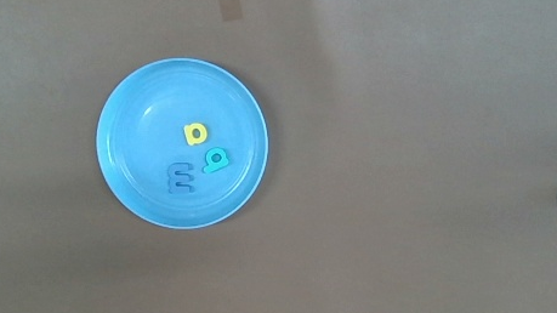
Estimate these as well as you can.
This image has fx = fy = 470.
**Can I get the width of the blue plate (millimeters)?**
198

